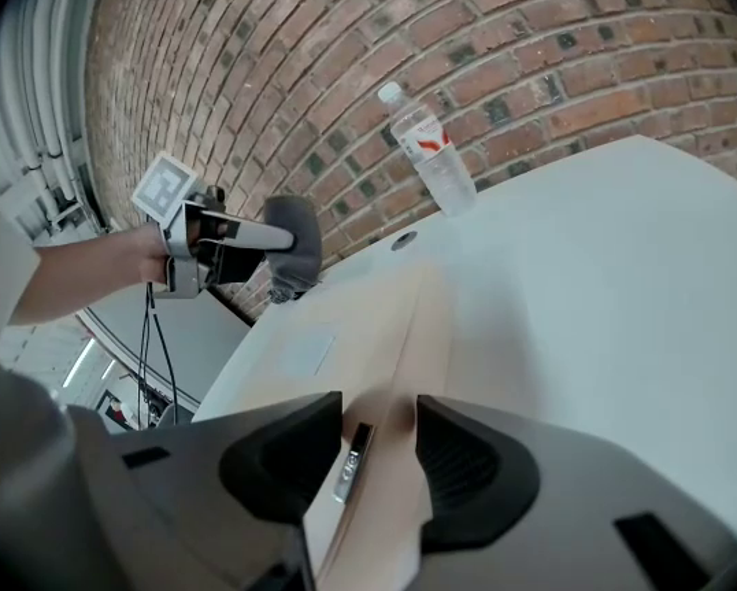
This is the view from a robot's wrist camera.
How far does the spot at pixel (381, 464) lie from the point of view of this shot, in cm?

8.8

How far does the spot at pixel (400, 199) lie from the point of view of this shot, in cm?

41.6

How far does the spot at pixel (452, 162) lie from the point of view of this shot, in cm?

26.1

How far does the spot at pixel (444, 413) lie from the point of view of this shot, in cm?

7.5

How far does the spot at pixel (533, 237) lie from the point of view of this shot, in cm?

17.9

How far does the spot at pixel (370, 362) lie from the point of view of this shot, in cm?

12.0

